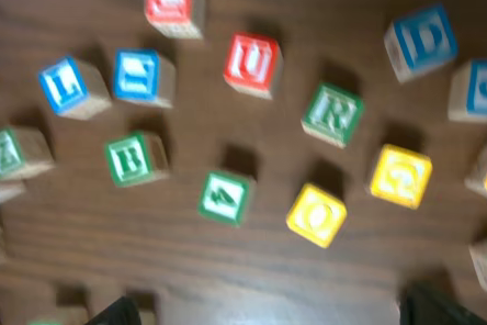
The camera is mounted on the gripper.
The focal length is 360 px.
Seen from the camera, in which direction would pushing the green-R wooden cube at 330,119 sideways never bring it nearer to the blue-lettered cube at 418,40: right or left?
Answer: left
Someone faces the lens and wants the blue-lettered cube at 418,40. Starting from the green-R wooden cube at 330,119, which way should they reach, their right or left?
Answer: left
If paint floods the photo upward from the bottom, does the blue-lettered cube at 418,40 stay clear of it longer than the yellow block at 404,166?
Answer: yes
